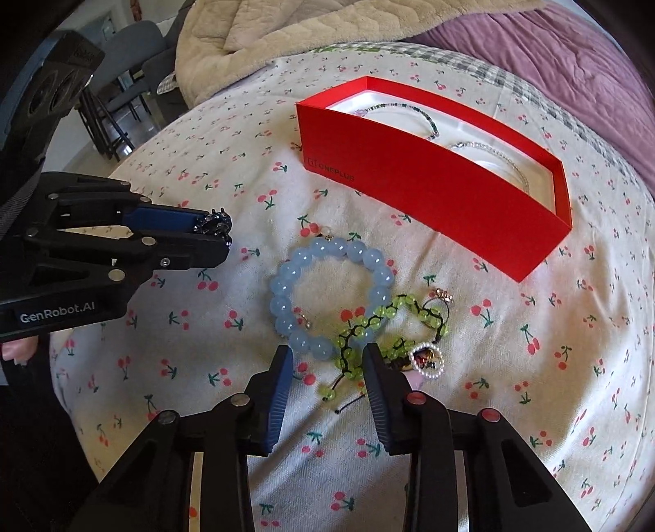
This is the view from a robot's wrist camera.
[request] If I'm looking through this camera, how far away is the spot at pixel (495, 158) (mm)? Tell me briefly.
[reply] Estimated at 131 mm.
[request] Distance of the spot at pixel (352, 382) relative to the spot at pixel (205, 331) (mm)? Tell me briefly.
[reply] approx 83 mm
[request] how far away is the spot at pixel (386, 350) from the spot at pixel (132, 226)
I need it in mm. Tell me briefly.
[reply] The distance is about 154 mm.
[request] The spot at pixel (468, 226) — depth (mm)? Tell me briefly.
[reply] About 126 mm from the camera.
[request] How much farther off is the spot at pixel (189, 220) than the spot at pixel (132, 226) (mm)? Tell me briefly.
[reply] About 24 mm.
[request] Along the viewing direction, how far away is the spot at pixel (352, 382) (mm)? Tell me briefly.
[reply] Roughly 113 mm from the viewpoint.
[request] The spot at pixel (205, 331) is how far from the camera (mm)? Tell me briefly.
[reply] Maybe 128 mm.
